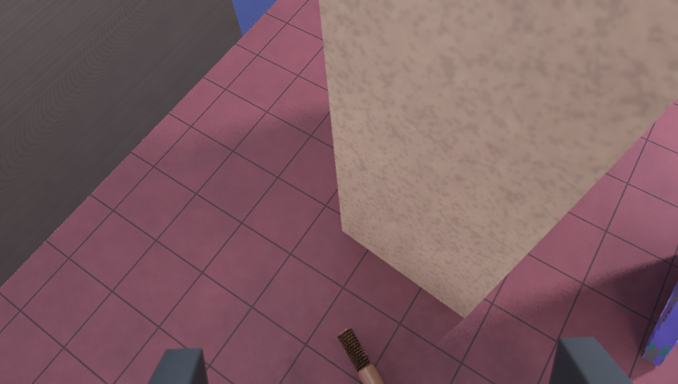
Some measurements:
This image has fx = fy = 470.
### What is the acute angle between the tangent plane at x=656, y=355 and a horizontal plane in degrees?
90

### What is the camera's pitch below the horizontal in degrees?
64

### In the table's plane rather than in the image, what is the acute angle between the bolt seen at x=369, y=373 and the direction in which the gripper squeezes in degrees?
61

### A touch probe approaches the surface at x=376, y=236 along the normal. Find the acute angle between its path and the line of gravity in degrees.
90

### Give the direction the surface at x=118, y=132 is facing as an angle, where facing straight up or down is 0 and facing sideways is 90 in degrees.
90

